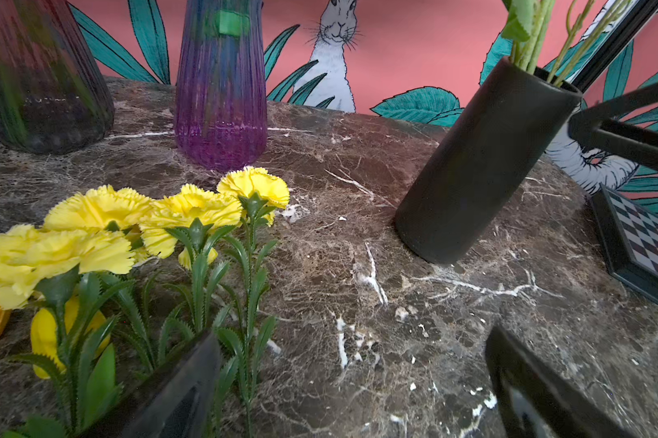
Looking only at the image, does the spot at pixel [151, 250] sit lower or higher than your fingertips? higher
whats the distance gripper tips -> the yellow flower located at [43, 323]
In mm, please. 195
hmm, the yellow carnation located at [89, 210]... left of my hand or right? left
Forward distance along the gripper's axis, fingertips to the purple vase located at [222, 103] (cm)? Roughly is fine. 23
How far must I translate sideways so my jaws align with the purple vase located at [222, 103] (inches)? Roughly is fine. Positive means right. -5
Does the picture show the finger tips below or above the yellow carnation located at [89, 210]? below
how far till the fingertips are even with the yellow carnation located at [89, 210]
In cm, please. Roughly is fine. 11
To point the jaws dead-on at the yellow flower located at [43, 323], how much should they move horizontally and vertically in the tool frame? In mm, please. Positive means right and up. -181, -53
